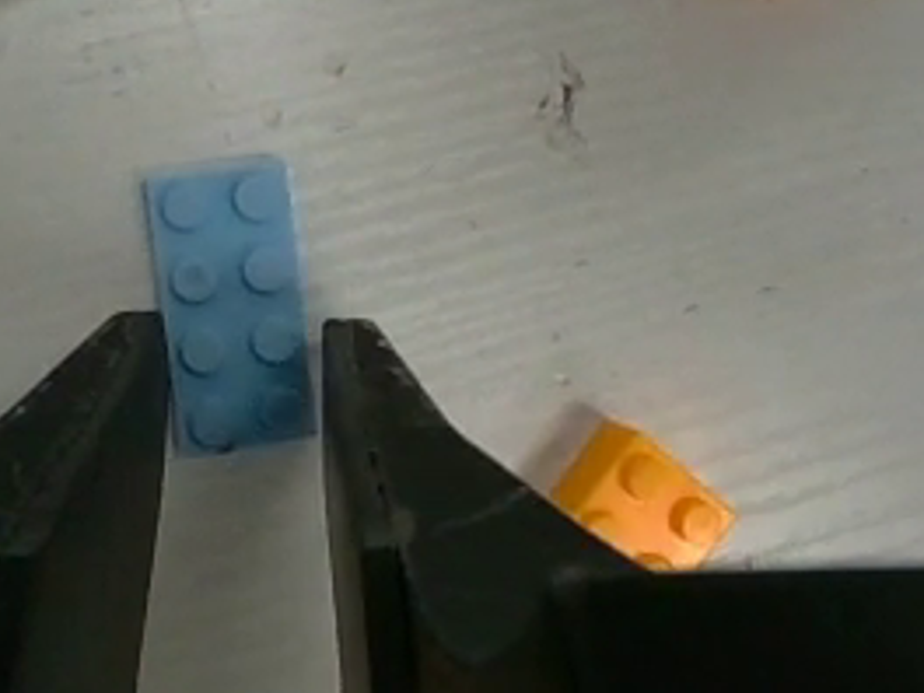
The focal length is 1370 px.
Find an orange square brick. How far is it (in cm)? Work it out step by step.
Position in the image: (624, 491)
Endpoints: (582, 456), (711, 552)
Apparent size = sqrt((711 - 582)^2 + (552 - 456)^2) = 161 px
Physical size: about 1.8 cm
Depth = focal length * physical size / apparent size = 1370 * 1.8 / 161 = 15.3 cm
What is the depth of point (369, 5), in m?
0.158
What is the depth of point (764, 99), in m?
0.167
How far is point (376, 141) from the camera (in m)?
0.158
